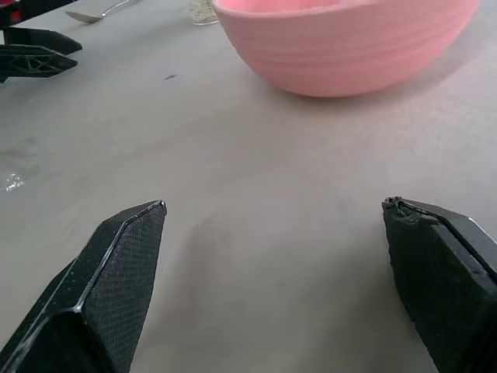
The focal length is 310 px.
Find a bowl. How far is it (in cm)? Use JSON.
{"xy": [318, 48], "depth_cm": 12.9}
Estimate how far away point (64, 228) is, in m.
0.144
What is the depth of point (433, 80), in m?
0.151
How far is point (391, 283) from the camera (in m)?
0.085
